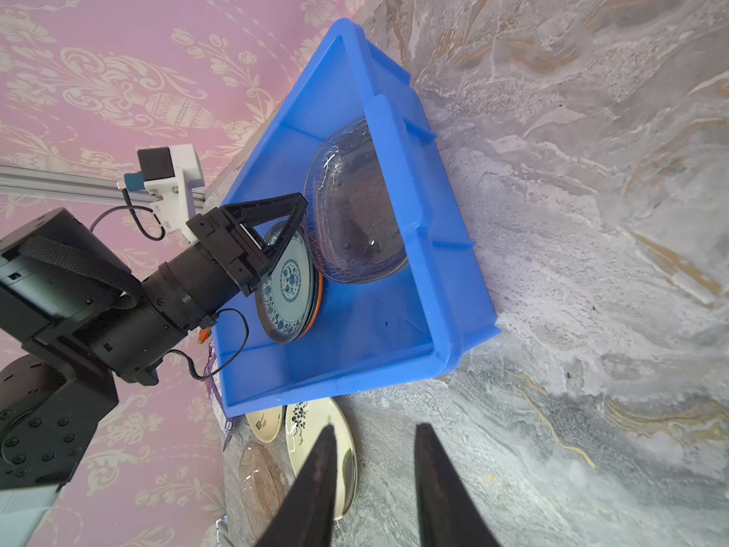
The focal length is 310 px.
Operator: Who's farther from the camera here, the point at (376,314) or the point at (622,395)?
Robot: The point at (376,314)
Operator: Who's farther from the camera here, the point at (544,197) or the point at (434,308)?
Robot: The point at (544,197)
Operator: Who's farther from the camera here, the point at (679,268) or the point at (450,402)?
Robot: The point at (450,402)
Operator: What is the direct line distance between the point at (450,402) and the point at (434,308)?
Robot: 144 mm
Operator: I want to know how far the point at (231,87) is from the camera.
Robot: 465 mm
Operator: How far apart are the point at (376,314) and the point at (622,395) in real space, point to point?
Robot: 207 mm
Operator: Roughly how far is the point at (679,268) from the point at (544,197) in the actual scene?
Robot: 83 mm
